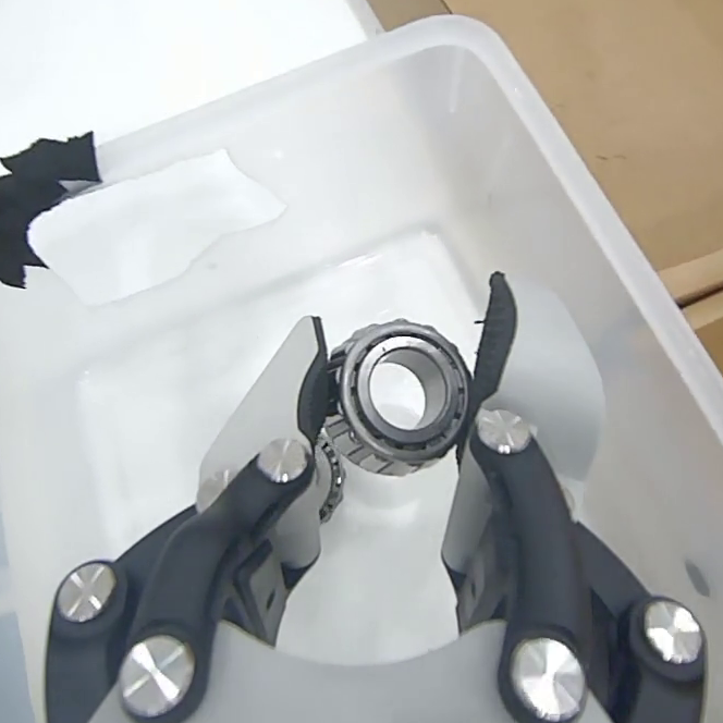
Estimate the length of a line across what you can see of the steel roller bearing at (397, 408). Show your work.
Actual span ≈ 3.5 cm
Opposite edges: (392, 475), (404, 320)
Span in pixels = √((404 − 392)² + (475 − 320)²) = 155 px
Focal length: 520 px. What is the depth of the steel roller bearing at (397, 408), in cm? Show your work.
Distance from the camera = focal length × actual span ÷ span in pixels = 520 × 3.5 ÷ 155 = 11.7 cm
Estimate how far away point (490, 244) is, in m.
0.200
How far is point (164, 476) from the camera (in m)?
0.203
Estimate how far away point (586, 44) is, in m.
0.251
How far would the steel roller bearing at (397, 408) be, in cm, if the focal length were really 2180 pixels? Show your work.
Distance from the camera = focal length × actual span ÷ span in pixels = 2180 × 3.5 ÷ 155 = 49.2 cm
